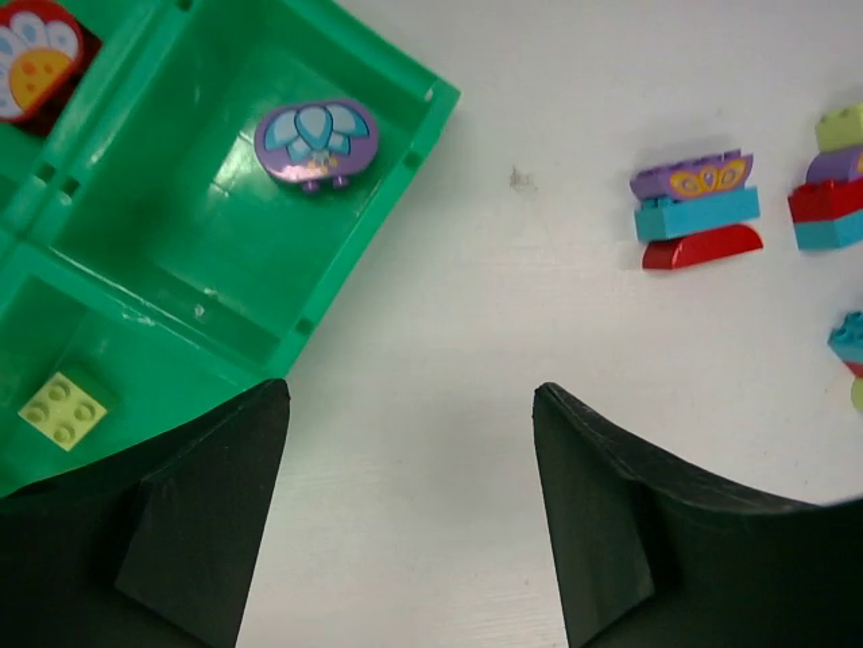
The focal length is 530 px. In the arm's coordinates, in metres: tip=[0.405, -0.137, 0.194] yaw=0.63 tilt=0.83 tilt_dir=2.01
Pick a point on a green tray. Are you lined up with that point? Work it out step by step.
Green tray: pixel (181, 273)
Where the gripper would land if lowered vertically: (361, 339)
Error right in the picture ≈ -0.101 m
Error up in the picture ≈ 0.039 m
Picture right, in the arm's axes = (cos(yaw), sin(yaw)) = (cos(0.63), sin(0.63)) = (0.808, 0.589)
Picture up, in the arm's axes = (-sin(yaw), cos(yaw)) = (-0.589, 0.808)
Move = error right · picture right + error up · picture up = -0.101 · (0.808, 0.589) + 0.039 · (-0.589, 0.808) = (-0.105, -0.028) m
Goal = tip + move = (0.405, -0.137) + (-0.105, -0.028) = (0.300, -0.165) m
Length of the move = √((-0.105)² + (-0.028)²) = 0.109 m
Lined up (within 0.02 m)? 0.109 ≥ 0.02, so no
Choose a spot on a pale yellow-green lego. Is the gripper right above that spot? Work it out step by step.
Pale yellow-green lego: pixel (64, 412)
Where the gripper would land if lowered vertically: (361, 339)
Error right in the picture ≈ -0.157 m
Error up in the picture ≈ -0.035 m
Picture right, in the arm's axes = (cos(yaw), sin(yaw)) = (cos(0.63), sin(0.63)) = (0.808, 0.589)
Picture up, in the arm's axes = (-sin(yaw), cos(yaw)) = (-0.589, 0.808)
Move = error right · picture right + error up · picture up = -0.157 · (0.808, 0.589) + (-0.035) · (-0.589, 0.808) = (-0.106, -0.121) m
Goal = tip + move = (0.405, -0.137) + (-0.106, -0.121) = (0.299, -0.258) m
Length of the move = √((-0.106)² + (-0.121)²) = 0.161 m
Lined up (within 0.02 m)? 0.161 ≥ 0.02, so no
